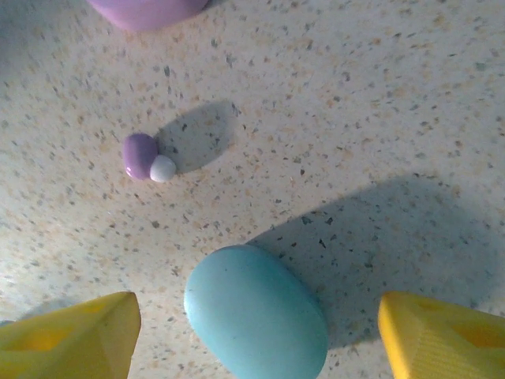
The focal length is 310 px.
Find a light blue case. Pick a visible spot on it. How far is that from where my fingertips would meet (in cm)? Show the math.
Where the fingertips would meet: at (258, 307), depth: about 9.3 cm
Light blue case: at (256, 311), depth: about 11.2 cm
Forward = object depth - fingertip depth = 11.2 - 9.3 = 1.9 cm
Right of the fingertips: about 0.0 cm
Down from the fingertips: about 0.8 cm
Total distance = sqrt(forward^2 + right^2 + down^2) = sqrt(1.9^2 + 0.0^2 + 0.8^2) = 2.1 cm
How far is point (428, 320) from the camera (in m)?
0.070
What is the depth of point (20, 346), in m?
0.066
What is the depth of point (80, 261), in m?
0.154
